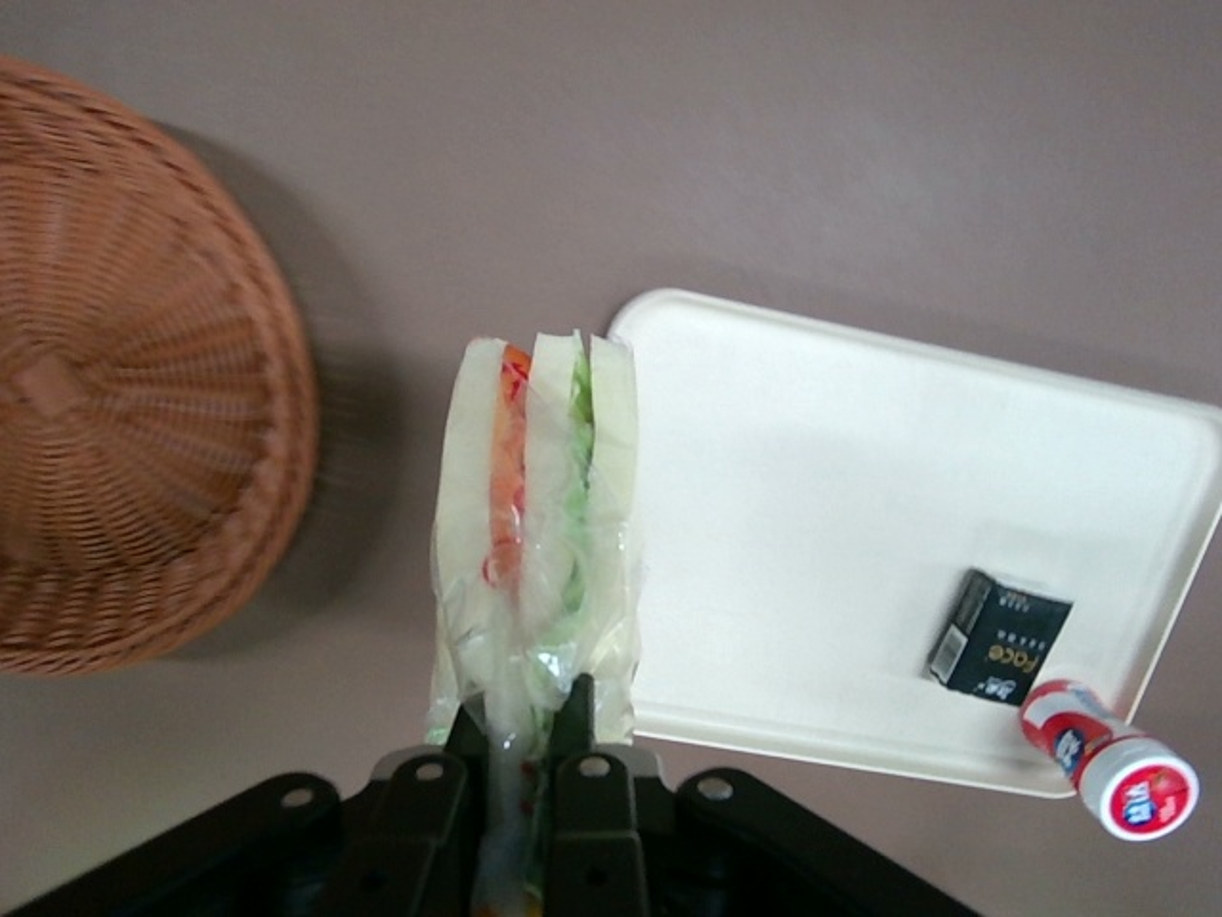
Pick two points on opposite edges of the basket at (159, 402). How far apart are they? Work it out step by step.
Physical size ≈ 25.4 cm
Edges: (158, 130), (158, 654)
Size in pixels = 654 - 130 = 524 px
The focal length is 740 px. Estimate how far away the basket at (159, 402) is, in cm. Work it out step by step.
Depth = focal length * physical size / size in pixels = 740 * 25.4 / 524 = 35.9 cm
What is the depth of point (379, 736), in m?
0.46
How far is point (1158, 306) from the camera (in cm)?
41.0
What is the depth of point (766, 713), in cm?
46.5
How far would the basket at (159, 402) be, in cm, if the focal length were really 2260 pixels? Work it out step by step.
Depth = focal length * physical size / size in pixels = 2260 * 25.4 / 524 = 109.5 cm
